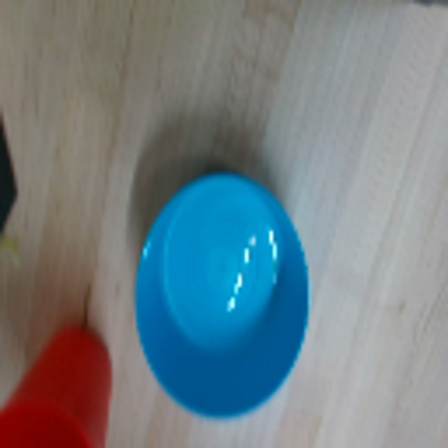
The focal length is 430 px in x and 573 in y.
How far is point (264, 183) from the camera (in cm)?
31.0
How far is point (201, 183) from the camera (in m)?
0.28
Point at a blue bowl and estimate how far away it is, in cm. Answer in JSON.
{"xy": [222, 306], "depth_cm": 32.9}
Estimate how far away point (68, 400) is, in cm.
26.4
